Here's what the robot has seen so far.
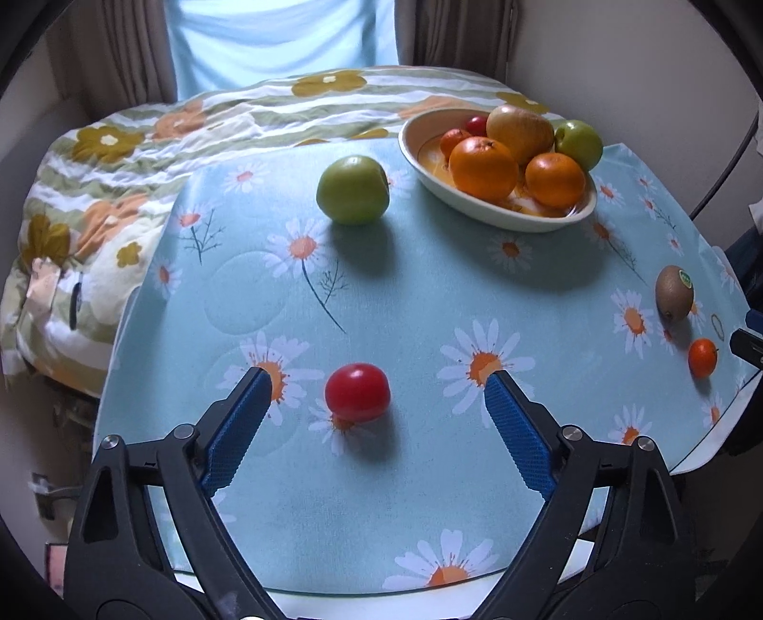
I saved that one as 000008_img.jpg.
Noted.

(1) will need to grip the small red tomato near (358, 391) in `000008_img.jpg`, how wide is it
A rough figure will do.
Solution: 3 cm
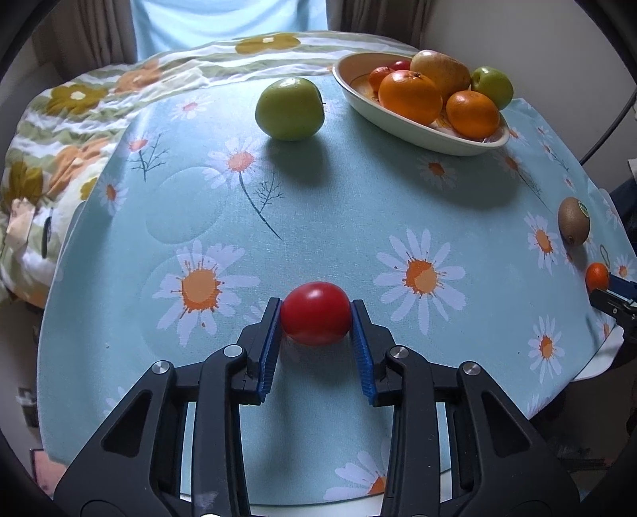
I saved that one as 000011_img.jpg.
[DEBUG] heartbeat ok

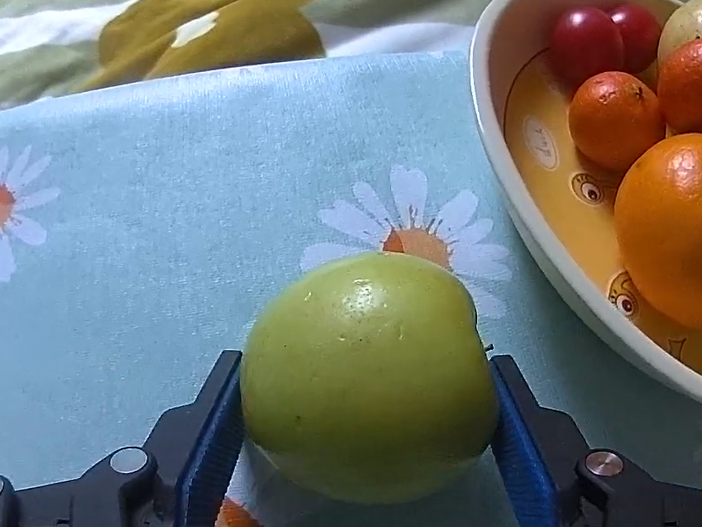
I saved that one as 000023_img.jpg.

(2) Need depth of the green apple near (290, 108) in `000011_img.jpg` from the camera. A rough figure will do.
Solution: 15 cm
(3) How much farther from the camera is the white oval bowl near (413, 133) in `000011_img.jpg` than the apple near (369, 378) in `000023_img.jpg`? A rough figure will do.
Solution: 8 cm
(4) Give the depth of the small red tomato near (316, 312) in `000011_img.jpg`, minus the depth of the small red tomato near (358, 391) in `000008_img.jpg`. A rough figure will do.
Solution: -3 cm
